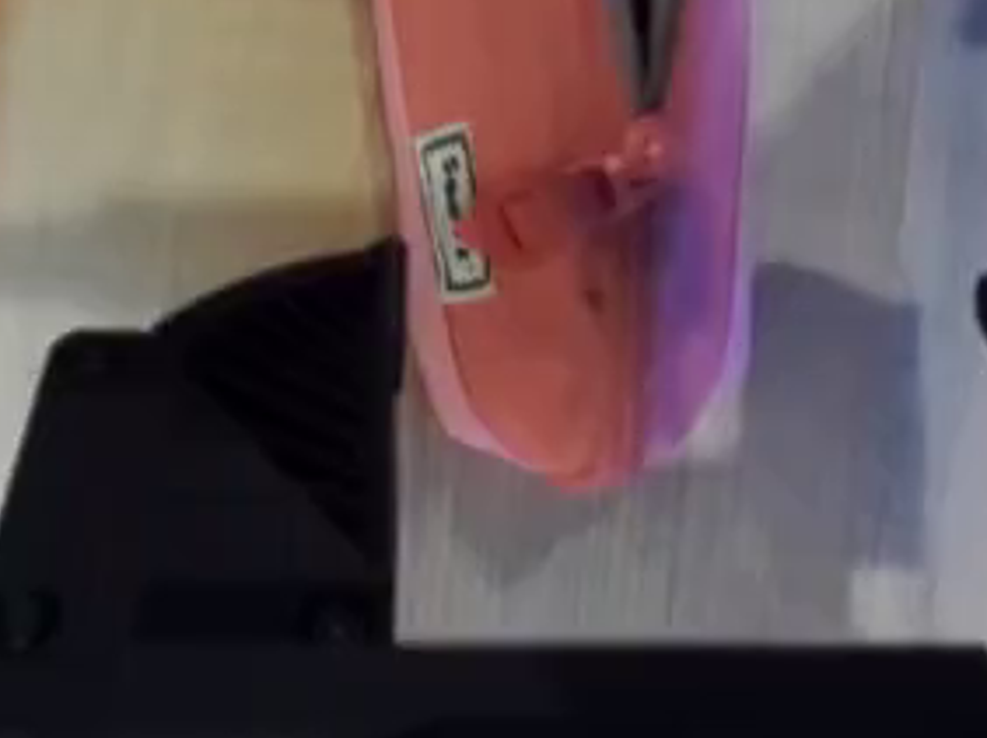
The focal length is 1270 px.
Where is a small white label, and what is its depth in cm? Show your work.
Location: (446, 145)
Edges: (440, 130), (469, 299)
Span in pixels = sqrt((469 - 440)**2 + (299 - 130)**2) = 171 px
Actual span ~ 3.5 cm
Distance from the camera = focal length * actual span / span in pixels = 1270 * 3.5 / 171 = 26.0 cm
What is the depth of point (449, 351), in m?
0.284
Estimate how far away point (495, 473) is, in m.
0.311
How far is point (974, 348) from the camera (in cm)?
31.9
